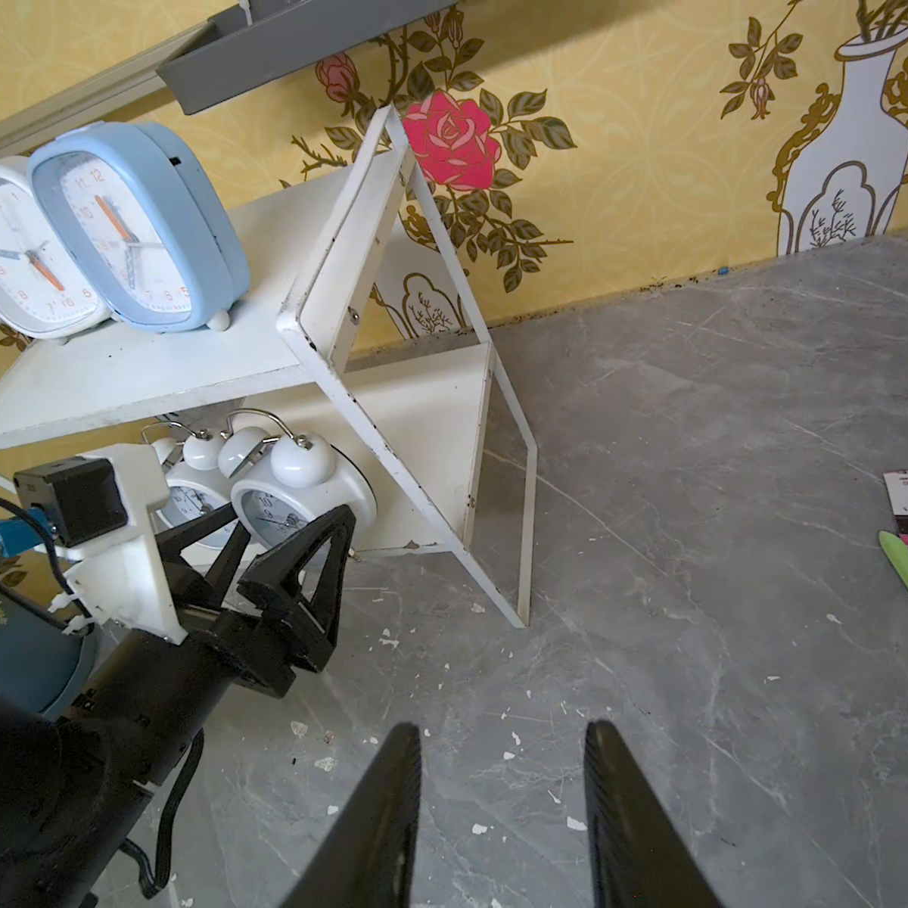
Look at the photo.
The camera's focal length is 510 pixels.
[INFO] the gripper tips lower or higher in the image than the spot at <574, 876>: higher
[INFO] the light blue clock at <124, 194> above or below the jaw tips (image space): above
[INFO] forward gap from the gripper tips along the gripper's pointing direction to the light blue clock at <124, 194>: 0.21 metres
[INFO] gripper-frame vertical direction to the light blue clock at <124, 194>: up
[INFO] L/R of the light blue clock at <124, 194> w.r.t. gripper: left
